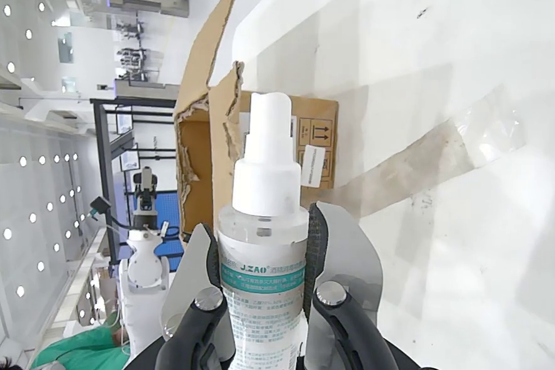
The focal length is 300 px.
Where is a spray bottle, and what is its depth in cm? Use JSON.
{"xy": [262, 235], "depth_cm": 10.8}
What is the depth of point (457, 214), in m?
0.245
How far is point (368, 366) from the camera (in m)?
0.071
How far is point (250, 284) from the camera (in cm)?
11.1
